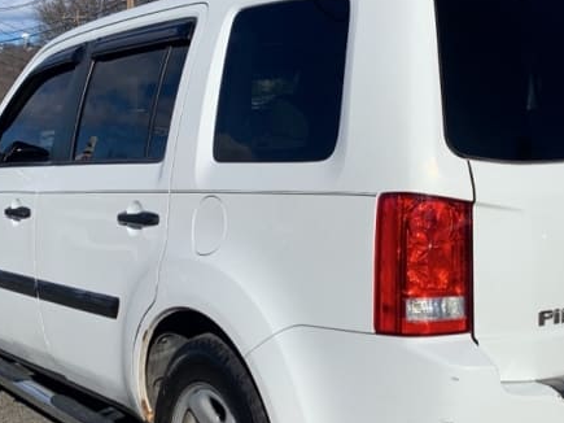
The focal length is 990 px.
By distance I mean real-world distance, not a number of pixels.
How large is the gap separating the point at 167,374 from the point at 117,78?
4.39 ft

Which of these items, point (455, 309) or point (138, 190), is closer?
point (455, 309)

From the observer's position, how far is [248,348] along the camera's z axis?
2.98 metres

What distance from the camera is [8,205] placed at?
15.6 feet

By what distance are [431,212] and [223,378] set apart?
0.95 meters

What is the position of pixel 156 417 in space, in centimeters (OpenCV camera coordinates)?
(-45, 74, 358)

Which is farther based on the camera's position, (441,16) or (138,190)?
(138,190)

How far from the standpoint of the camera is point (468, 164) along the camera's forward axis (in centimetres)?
260

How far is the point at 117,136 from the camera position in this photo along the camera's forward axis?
405cm

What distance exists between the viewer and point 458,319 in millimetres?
2579

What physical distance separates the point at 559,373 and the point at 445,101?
813 millimetres

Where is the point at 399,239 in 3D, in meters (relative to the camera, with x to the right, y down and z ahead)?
(0.31, 0.07, 2.59)

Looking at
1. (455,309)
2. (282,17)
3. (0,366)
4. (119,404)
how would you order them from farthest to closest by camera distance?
(0,366), (119,404), (282,17), (455,309)

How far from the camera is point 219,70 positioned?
3461 millimetres

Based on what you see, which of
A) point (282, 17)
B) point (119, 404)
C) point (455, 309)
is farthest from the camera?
point (119, 404)

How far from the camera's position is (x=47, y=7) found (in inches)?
2070

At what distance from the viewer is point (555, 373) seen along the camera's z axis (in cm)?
266

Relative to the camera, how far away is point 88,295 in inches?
158

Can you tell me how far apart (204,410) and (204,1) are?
1459mm

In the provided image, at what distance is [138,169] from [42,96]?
1.39 m

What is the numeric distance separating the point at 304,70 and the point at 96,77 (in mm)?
1532

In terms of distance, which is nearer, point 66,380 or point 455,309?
point 455,309

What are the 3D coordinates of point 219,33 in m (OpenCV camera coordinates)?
(-0.21, -0.61, 3.49)
